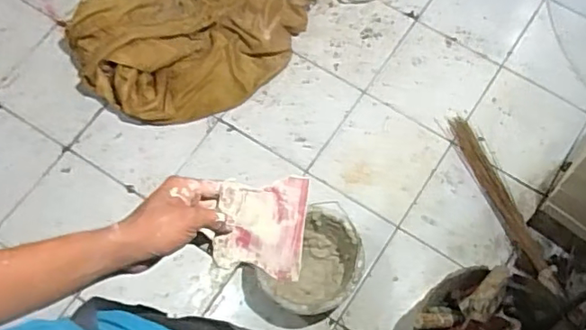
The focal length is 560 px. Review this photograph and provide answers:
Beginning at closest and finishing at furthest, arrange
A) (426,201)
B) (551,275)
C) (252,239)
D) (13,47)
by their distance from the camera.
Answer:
1. (252,239)
2. (551,275)
3. (426,201)
4. (13,47)

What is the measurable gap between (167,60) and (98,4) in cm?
27.8

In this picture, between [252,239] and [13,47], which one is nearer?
[252,239]

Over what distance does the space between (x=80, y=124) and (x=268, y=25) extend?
2.000ft

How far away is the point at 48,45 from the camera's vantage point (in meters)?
1.839

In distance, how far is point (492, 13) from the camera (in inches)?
67.59

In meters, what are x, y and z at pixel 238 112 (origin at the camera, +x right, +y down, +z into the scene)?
(-0.144, -0.147, 1.688)

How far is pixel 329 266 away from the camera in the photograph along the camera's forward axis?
144.5 cm

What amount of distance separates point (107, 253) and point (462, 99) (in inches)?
50.02

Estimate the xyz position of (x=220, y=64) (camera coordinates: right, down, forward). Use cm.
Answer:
(-19.7, -28.9, 173.3)

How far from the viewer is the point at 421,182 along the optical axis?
5.070 feet

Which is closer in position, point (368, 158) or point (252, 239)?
point (252, 239)

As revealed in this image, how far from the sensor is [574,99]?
1.567 metres

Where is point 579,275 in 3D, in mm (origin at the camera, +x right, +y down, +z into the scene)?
(696, 267, 1267)

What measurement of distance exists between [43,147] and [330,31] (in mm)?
884

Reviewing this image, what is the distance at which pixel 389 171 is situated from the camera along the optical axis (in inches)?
61.56

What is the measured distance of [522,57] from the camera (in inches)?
64.66

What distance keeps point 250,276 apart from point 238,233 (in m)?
0.866

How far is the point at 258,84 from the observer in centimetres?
172.2

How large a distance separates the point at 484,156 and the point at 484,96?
19.0 centimetres

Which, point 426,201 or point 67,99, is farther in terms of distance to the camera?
point 67,99

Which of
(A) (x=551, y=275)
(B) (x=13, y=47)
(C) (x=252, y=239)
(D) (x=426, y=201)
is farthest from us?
(B) (x=13, y=47)

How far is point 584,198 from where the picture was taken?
4.057ft
